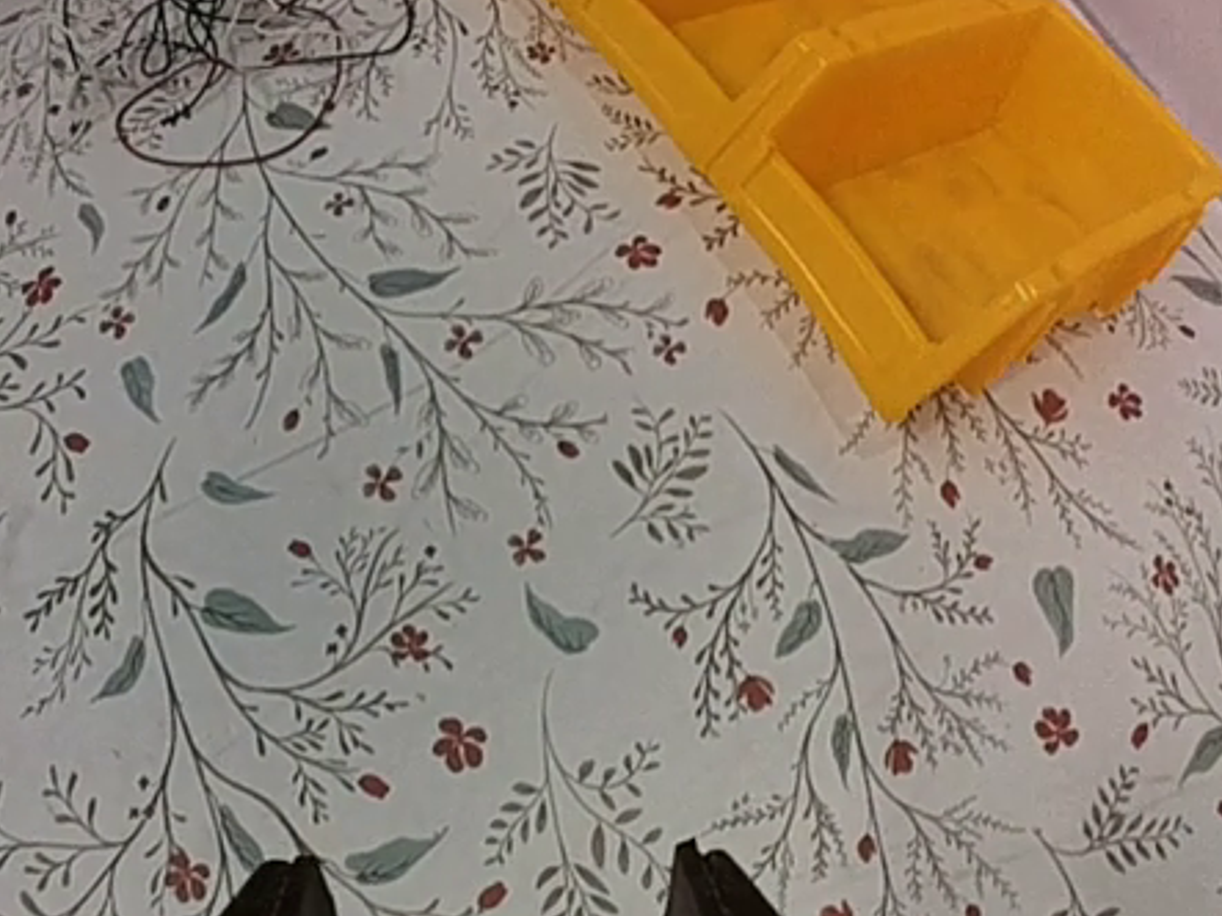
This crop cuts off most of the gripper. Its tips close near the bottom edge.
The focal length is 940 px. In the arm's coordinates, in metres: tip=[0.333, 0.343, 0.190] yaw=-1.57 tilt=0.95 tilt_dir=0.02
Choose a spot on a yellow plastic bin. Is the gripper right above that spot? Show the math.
Yellow plastic bin: pixel (961, 180)
Spot straight below the gripper: (509, 896)
Error right in the picture ~ 0.212 m
Error up in the picture ~ 0.270 m
Picture right, in the arm's axes = (cos(yaw), sin(yaw)) = (cos(-1.57), sin(-1.57)) = (0.001, -1.000)
Picture up, in the arm's axes = (-sin(yaw), cos(yaw)) = (1.000, 0.001)
Move = error right * picture right + error up * picture up = 0.212 * (0.001, -1.000) + 0.270 * (1.000, 0.001) = (0.270, -0.212) m
Target = tip + move = (0.333, 0.343) + (0.270, -0.212) = (0.603, 0.131) m
Distance to move = sqrt(0.270**2 + (-0.212)**2) = 0.343 m
Lined up (within 0.02 m)? 0.343 >= 0.02, so no
